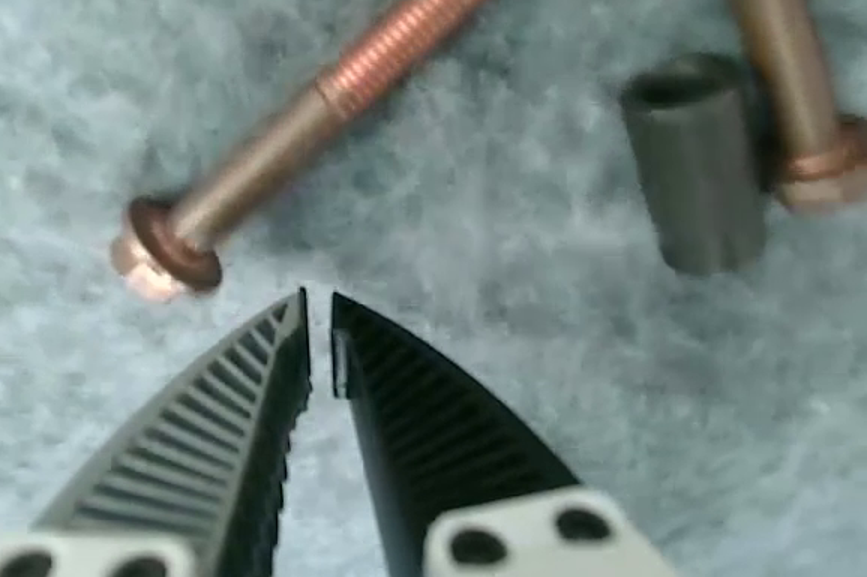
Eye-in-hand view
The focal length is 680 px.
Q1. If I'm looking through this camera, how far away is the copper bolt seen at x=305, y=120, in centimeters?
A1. 11.1

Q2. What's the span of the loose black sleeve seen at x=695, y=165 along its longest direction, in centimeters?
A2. 3.7

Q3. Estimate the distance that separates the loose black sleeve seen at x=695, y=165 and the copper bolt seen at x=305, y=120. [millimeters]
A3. 63

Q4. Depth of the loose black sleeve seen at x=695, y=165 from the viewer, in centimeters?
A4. 10.8

